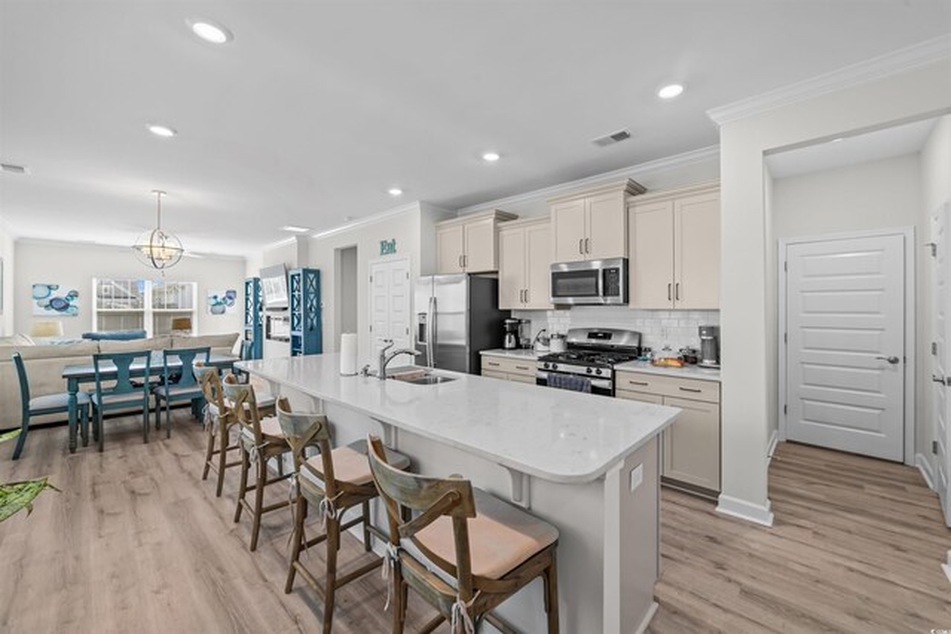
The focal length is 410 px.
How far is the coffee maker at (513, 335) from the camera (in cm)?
474.2
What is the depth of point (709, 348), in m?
3.316
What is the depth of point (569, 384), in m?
3.548
